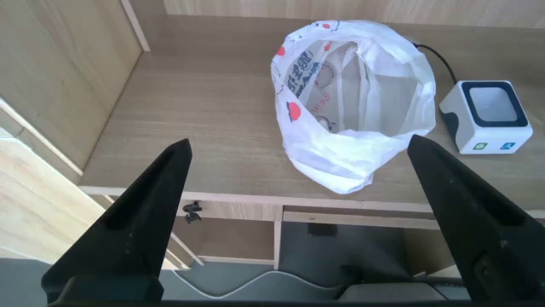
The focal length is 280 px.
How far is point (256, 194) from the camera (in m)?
0.405
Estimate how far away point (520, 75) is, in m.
0.575
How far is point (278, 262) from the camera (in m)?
0.898
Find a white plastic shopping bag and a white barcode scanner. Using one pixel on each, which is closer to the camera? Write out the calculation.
White plastic shopping bag: at (353, 94), depth ≈ 51.9 cm
White barcode scanner: at (488, 115), depth ≈ 43.4 cm
Depths: 43.4 < 51.9
Closer to the camera: white barcode scanner
